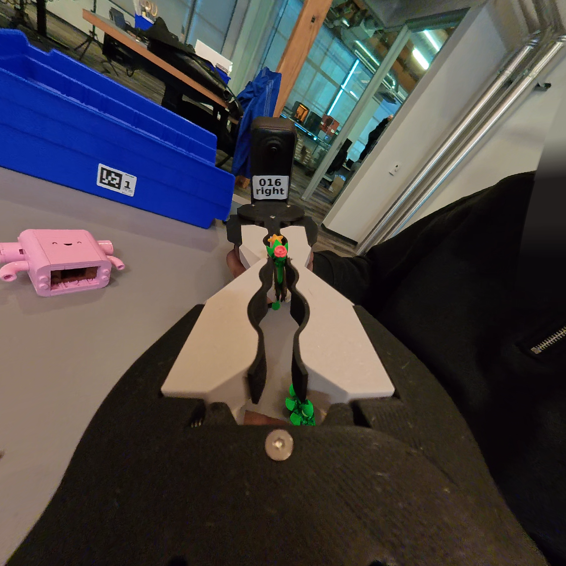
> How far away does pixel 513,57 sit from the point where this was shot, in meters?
About 2.178 m
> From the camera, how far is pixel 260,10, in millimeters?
About 4675 mm
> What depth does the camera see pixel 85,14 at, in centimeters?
About 100.9 cm
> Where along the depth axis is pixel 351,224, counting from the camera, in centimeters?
About 328.4 cm
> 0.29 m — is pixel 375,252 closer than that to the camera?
Nope
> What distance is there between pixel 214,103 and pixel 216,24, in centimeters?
About 570.1 cm
